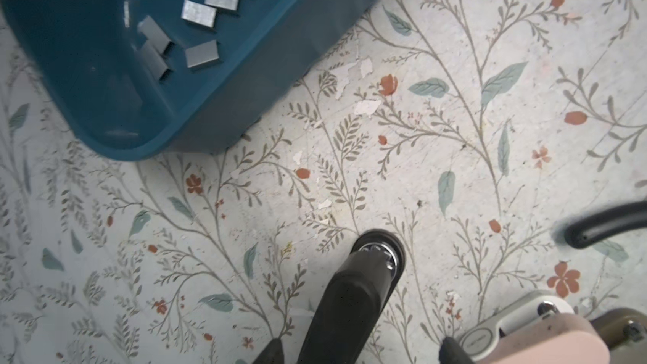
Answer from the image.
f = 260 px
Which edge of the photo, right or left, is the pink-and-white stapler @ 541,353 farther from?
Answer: Left
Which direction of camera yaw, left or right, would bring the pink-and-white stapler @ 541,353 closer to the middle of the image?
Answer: Right
